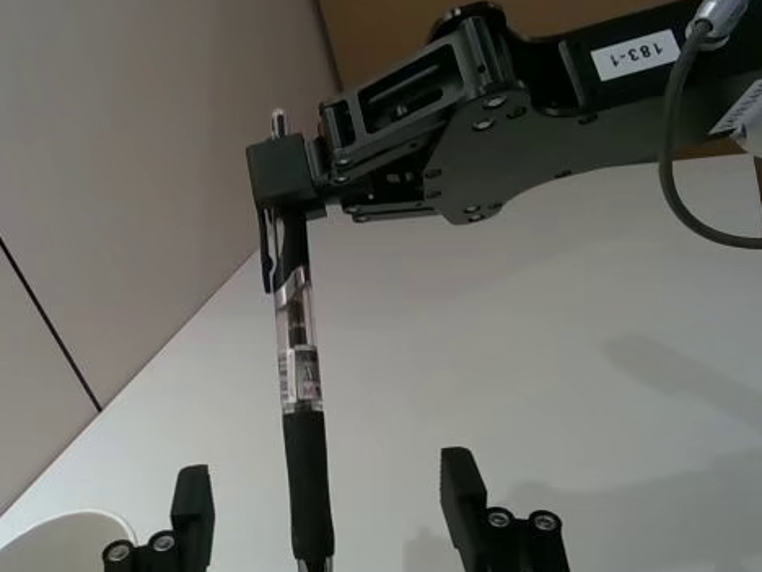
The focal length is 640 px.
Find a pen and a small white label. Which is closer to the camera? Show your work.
Pen: at (292, 286), depth ≈ 18.8 cm
Small white label: at (640, 54), depth ≈ 16.6 cm
Compare the depths: 16.6 < 18.8
Closer to the camera: small white label
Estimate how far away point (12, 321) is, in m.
0.503
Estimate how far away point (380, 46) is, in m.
0.851
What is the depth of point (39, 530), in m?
0.293
